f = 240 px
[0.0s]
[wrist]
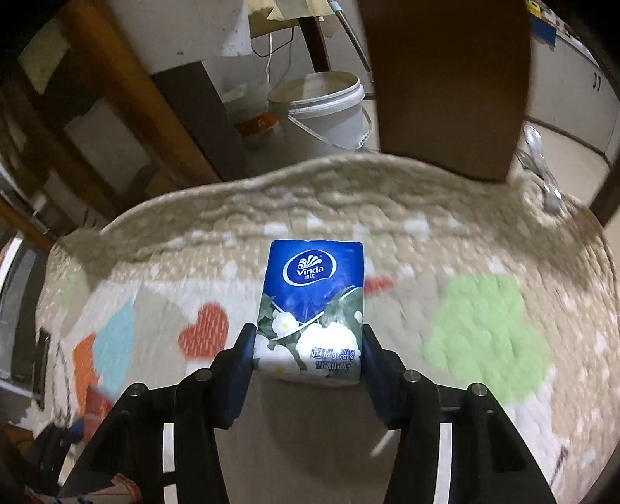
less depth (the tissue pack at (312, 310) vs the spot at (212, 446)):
spot at (212, 446)
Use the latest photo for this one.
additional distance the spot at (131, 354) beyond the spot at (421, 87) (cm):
7
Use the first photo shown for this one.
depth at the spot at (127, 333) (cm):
17
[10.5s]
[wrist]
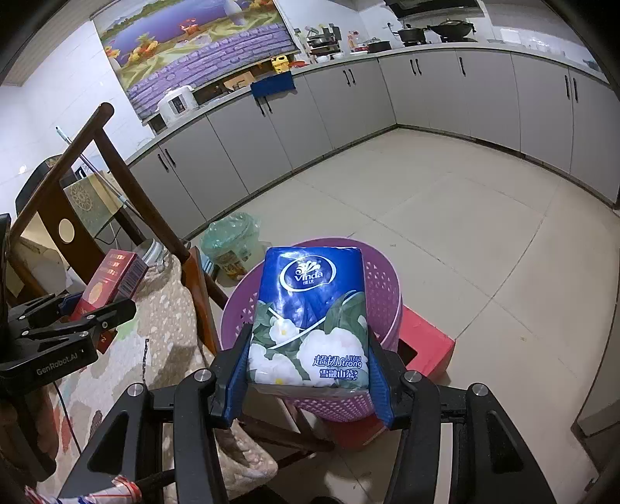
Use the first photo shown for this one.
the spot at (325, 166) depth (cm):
13
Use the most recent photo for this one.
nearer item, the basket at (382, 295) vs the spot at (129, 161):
basket at (382, 295)
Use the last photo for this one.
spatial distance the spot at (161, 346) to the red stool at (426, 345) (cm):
45
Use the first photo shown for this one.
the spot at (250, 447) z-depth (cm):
10
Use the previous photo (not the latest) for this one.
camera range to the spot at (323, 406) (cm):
11
